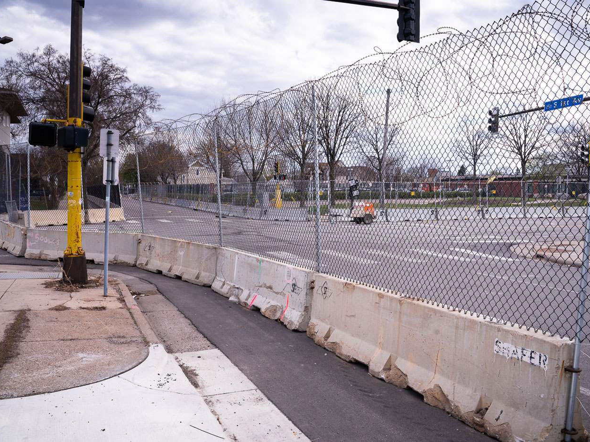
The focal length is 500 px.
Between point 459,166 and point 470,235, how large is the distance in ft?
4.12

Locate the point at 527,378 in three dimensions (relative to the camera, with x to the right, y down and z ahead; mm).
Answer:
(1794, 1220, 3852)

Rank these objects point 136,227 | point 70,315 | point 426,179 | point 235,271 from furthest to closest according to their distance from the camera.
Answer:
1. point 136,227
2. point 235,271
3. point 70,315
4. point 426,179

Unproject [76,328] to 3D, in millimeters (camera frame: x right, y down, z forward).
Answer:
(-2958, 1452, 6770)

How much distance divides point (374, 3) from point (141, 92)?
26.5 m

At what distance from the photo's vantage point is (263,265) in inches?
321

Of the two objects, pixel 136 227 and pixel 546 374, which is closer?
pixel 546 374

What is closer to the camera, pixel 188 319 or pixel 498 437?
pixel 498 437

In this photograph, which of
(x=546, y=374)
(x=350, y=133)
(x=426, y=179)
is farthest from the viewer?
(x=350, y=133)

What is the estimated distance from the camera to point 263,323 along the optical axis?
24.6 ft

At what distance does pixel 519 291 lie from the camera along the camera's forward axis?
32.6 ft

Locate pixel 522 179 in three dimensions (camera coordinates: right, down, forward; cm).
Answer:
(192, -35, 421)

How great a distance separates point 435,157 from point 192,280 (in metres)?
7.17

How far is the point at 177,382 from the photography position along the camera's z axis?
510cm

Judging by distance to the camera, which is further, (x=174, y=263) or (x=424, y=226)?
(x=174, y=263)

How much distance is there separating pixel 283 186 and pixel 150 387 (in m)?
3.76

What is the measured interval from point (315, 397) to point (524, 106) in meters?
3.26

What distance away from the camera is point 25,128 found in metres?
33.7

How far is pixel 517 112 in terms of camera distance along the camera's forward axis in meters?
4.15

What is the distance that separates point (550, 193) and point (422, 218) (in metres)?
1.59

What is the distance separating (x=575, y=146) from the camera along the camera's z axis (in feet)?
12.7

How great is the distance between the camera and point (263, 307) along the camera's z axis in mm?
7919

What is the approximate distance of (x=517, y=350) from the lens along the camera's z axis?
3950 mm
